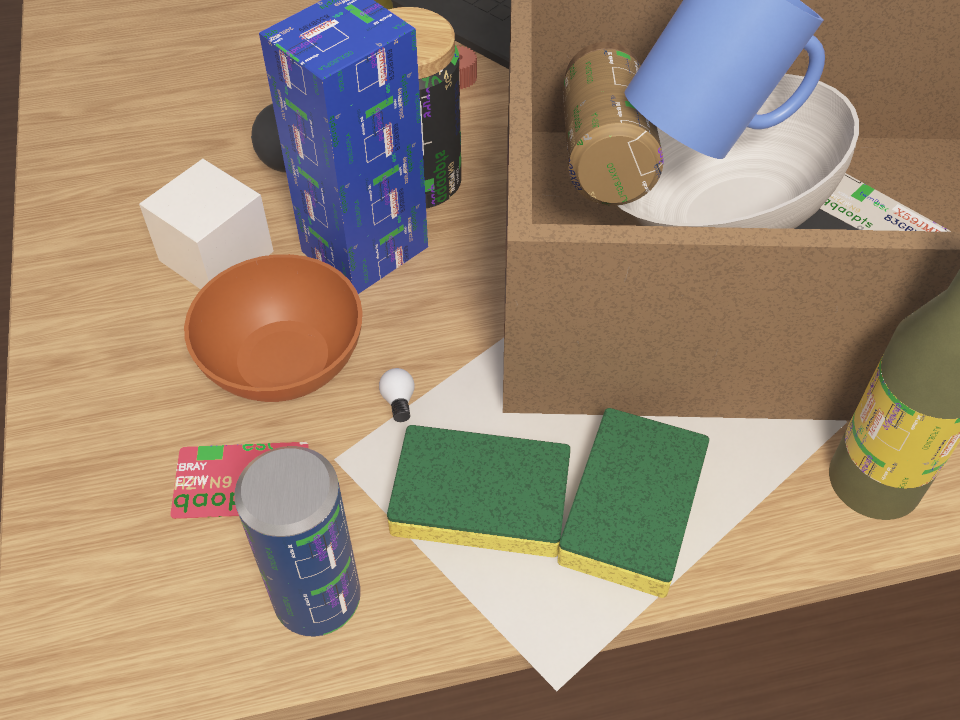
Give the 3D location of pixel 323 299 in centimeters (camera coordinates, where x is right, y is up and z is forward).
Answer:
(-11.3, 4.4, 76.6)

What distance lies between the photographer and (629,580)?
0.642 meters

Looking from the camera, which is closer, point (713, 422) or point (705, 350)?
point (705, 350)

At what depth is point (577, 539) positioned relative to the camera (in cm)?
64.0

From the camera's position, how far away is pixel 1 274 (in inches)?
67.67

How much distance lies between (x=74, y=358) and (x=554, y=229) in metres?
0.375

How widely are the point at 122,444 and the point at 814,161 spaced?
20.55 inches

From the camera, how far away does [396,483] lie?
0.666 metres

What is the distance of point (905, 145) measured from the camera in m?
0.890

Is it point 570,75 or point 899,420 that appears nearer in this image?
point 899,420

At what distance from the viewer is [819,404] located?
0.712m

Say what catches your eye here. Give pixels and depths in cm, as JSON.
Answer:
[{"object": "sponge", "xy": [480, 490], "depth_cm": 66.3}, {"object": "can", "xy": [300, 538], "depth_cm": 53.4}]

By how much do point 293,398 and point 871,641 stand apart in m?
0.945

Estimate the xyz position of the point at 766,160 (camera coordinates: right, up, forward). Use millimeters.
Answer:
(214, 149, 795)

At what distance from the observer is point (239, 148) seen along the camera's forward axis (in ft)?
2.930

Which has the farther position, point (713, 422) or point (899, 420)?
point (713, 422)

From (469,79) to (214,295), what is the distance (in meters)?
0.327

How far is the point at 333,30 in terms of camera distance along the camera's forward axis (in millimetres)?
663
